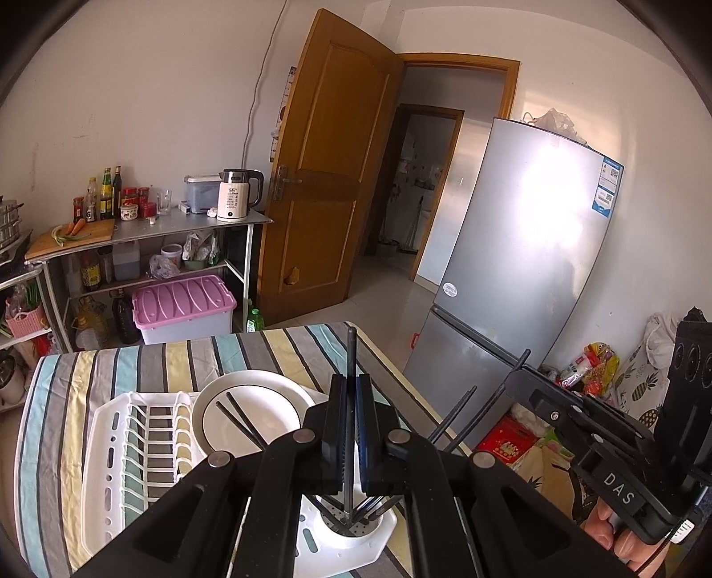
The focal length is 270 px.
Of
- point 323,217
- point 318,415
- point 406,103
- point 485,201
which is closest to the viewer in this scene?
point 318,415

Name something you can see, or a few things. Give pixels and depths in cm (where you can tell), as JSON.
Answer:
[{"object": "fridge", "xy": [525, 266], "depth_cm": 77.5}, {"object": "plate", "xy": [249, 400], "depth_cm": 33.1}, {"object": "white drainer", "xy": [107, 449]}]

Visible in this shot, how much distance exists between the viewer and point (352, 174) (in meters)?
1.62

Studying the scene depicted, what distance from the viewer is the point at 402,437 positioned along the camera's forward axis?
7.5cm

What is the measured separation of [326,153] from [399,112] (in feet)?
7.30

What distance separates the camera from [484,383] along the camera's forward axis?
3.148 feet

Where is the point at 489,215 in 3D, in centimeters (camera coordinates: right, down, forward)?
(47.5, -33.2, 82.9)

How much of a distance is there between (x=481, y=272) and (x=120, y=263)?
1.68 m

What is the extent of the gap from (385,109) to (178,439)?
2.00 meters

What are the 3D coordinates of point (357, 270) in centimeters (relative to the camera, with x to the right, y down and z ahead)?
(5.0, -44.6, 304.0)

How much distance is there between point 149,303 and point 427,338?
137.7 centimetres

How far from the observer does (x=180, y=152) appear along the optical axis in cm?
108.7

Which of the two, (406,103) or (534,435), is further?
(406,103)

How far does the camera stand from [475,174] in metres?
2.31

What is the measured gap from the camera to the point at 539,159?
25.00 inches

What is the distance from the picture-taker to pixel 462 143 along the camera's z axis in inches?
90.17

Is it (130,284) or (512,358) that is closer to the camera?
(512,358)

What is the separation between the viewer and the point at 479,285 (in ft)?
3.00
